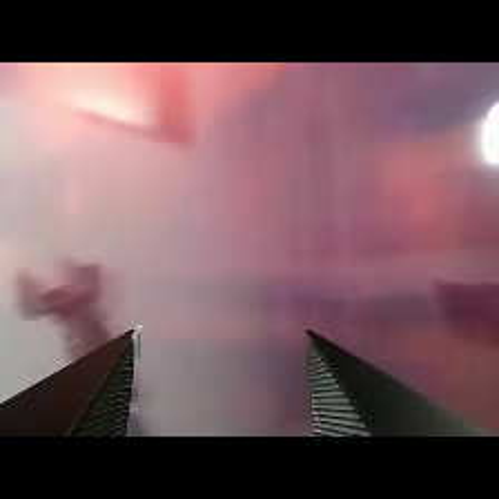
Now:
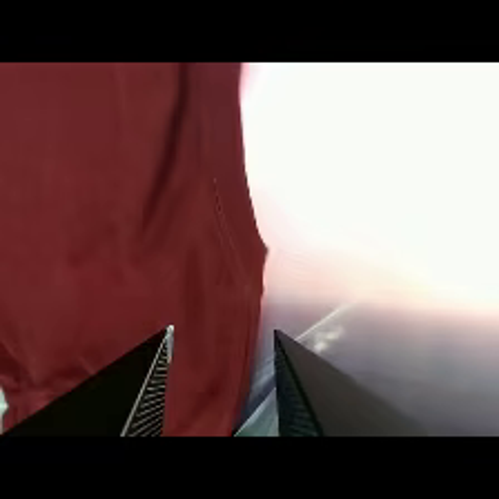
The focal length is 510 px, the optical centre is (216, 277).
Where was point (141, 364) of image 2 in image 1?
on the gripper
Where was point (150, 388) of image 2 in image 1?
on the gripper
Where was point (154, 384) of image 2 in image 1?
on the gripper
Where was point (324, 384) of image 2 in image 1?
on the gripper
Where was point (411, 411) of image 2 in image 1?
[478, 431]
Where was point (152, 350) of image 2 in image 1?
on the gripper
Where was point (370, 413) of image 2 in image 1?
on the gripper
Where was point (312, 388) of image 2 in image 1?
on the gripper
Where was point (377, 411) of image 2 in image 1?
on the gripper
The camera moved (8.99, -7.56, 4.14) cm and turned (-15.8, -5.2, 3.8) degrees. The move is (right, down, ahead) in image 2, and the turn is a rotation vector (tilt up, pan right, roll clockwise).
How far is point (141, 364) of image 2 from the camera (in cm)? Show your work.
Same point in image 1: it moves with the camera, so can't triangulate
Estimated depth: about 16.2 cm
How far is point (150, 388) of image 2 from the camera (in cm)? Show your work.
Same point in image 1: it moves with the camera, so can't triangulate
Estimated depth: about 16.4 cm
